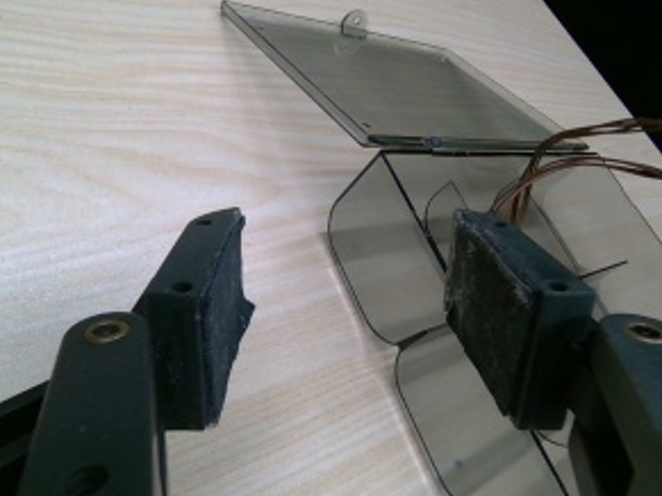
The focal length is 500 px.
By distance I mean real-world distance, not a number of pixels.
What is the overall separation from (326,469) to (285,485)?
1.5 centimetres

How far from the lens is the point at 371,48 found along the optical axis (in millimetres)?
303

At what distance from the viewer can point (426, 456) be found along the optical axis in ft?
0.567

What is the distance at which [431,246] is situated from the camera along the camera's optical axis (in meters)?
0.157

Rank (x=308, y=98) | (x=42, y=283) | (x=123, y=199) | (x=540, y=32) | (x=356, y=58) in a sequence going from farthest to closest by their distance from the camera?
1. (x=540, y=32)
2. (x=356, y=58)
3. (x=308, y=98)
4. (x=123, y=199)
5. (x=42, y=283)

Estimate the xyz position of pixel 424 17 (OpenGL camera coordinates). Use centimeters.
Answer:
(7.0, 17.4, -37.4)

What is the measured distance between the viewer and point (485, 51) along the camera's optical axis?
1.334 feet

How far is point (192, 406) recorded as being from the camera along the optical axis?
7.7 centimetres

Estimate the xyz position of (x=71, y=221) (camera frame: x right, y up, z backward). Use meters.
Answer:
(-0.078, 0.008, -0.146)

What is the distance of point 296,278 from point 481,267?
0.094m

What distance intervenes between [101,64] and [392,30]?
21.2 cm

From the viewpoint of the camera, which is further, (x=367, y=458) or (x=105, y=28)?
(x=105, y=28)

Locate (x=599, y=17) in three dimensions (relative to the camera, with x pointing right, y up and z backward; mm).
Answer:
(317, 273, -592)

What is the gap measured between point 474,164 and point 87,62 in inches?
6.80

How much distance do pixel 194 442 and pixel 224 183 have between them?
0.308 feet

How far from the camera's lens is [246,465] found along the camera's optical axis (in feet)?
0.455

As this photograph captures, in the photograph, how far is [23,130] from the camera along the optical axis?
15.2 centimetres

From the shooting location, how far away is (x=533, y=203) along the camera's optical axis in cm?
31.3

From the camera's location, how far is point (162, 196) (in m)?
0.168

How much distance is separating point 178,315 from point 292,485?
94 millimetres

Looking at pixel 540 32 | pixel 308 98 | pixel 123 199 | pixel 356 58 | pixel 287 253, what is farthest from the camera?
pixel 540 32

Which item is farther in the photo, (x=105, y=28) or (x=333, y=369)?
(x=105, y=28)

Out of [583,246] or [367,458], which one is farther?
[583,246]
